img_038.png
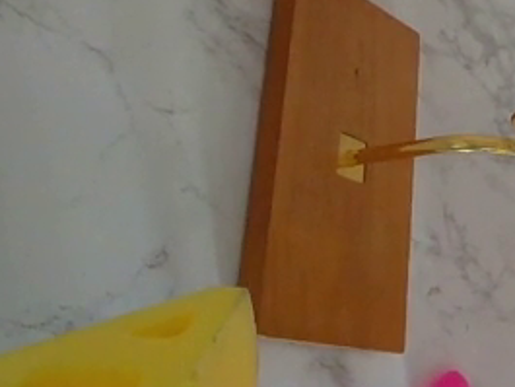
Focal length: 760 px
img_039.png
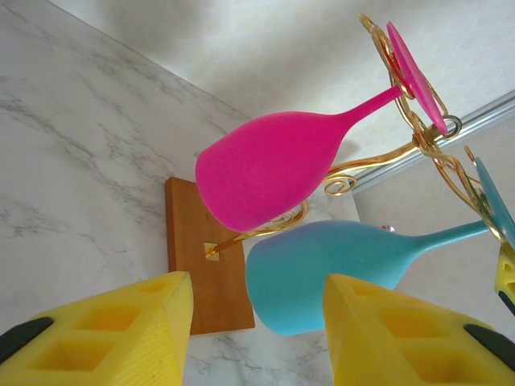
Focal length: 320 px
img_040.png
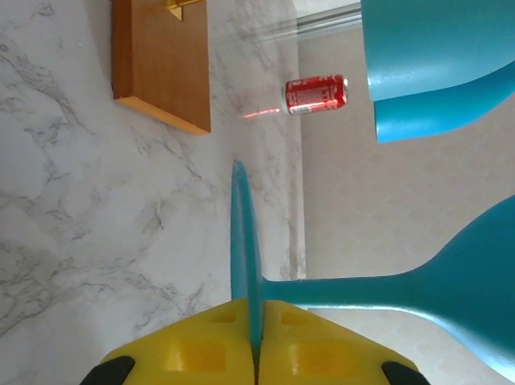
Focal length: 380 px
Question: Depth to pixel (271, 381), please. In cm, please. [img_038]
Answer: Approx. 42 cm.

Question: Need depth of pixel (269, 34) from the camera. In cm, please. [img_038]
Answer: Approx. 44 cm.

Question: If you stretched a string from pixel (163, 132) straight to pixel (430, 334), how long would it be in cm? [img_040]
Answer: Approx. 67 cm.

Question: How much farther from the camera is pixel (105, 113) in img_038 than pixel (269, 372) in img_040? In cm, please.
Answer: 30 cm.

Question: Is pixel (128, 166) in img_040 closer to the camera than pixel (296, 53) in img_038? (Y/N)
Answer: Y.

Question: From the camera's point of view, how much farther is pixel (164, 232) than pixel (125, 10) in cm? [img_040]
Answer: Approx. 5 cm.

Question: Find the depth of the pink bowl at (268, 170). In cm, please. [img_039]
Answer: Approx. 23 cm.

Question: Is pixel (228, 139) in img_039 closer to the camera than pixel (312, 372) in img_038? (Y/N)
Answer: Y.

